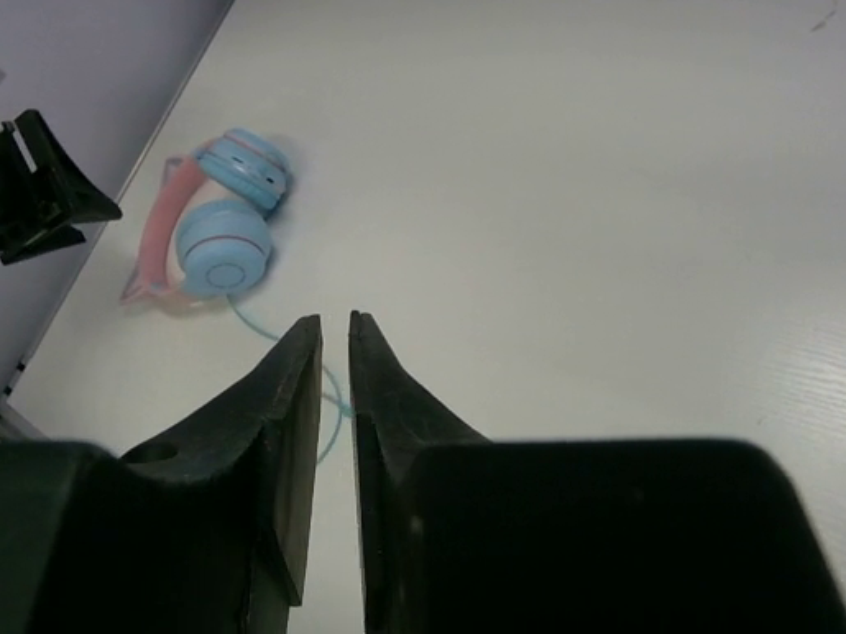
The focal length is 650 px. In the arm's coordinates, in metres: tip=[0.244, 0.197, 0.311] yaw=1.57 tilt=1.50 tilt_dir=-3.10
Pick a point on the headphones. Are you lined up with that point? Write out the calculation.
Headphones: pixel (207, 224)
Going straight down, the gripper lands at: (624, 536)
Gap right in the picture ~ -0.256 m
Gap up in the picture ~ 0.253 m
Picture right, in the arm's axes = (cos(yaw), sin(yaw)) = (cos(1.57), sin(1.57)) = (0.001, 1.000)
Picture up, in the arm's axes = (-sin(yaw), cos(yaw)) = (-1.000, 0.001)
Move = gap right * picture right + gap up * picture up = -0.256 * (0.001, 1.000) + 0.253 * (-1.000, 0.001) = (-0.253, -0.256) m
Target = tip + move = (0.244, 0.197) + (-0.253, -0.256) = (-0.009, -0.059) m
Distance to move = sqrt((-0.253)**2 + (-0.256)**2) = 0.360 m
Lined up (within 0.02 m)? 0.360 >= 0.02, so no
